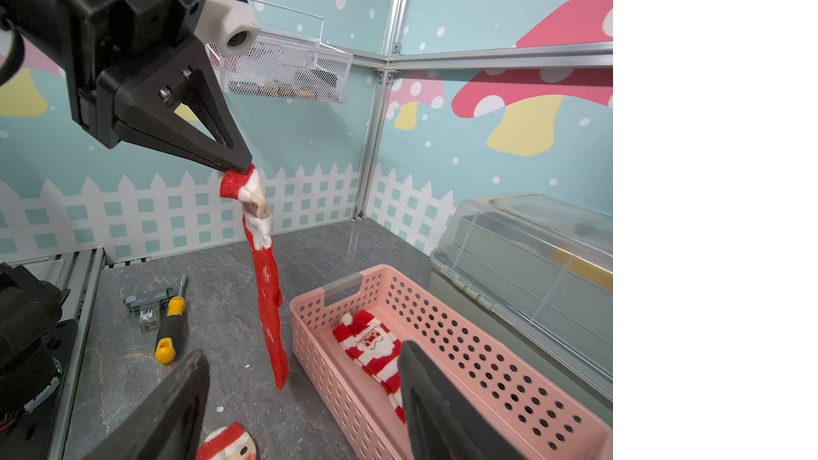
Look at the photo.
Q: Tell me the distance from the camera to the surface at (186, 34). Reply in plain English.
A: Its depth is about 148 mm.
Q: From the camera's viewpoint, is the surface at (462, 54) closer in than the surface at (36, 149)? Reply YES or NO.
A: NO
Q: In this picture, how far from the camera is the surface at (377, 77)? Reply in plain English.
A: The surface at (377, 77) sits about 736 mm away.
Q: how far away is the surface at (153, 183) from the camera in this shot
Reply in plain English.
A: 552 mm from the camera.
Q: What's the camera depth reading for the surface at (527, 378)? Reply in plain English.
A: Approximately 326 mm.
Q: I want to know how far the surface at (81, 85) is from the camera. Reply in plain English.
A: I'd say 134 mm.
